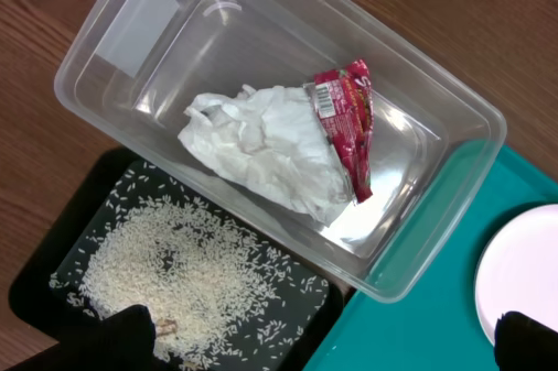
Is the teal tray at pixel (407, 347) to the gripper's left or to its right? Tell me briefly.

Relative to my fingers, the teal tray at pixel (407, 347) is on my right.

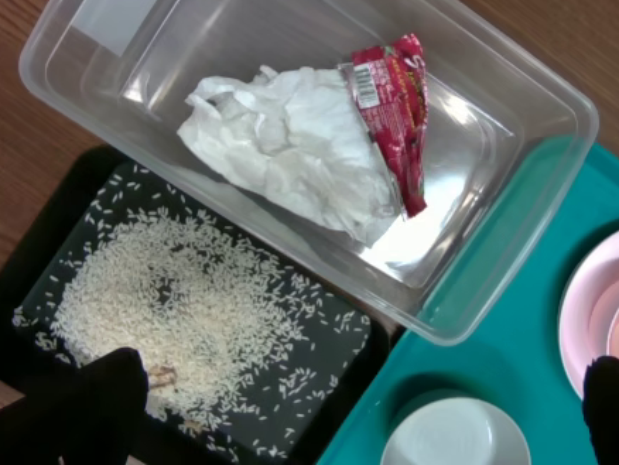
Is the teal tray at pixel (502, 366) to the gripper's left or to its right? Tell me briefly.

Relative to my fingers, the teal tray at pixel (502, 366) is on my right.

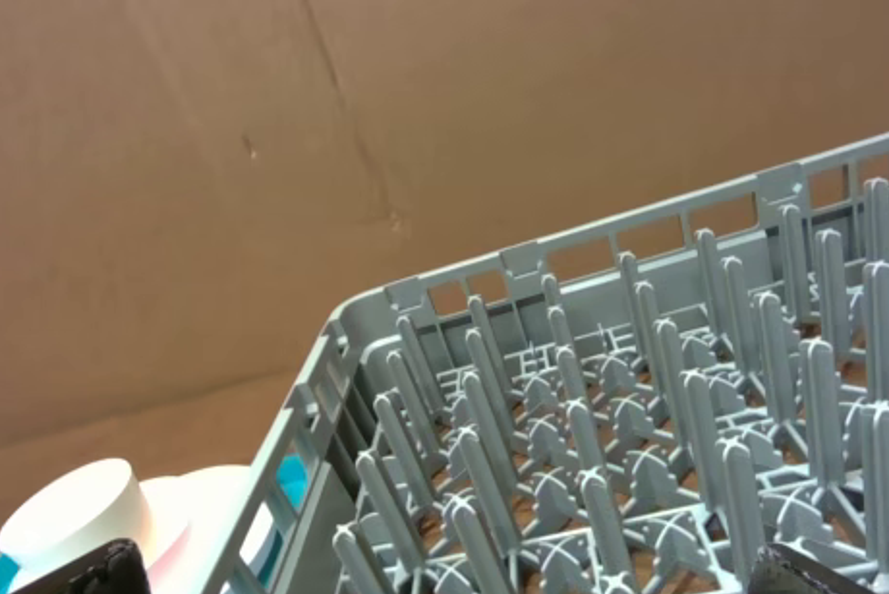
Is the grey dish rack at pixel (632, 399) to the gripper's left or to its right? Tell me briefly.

Relative to my fingers, the grey dish rack at pixel (632, 399) is on my right.

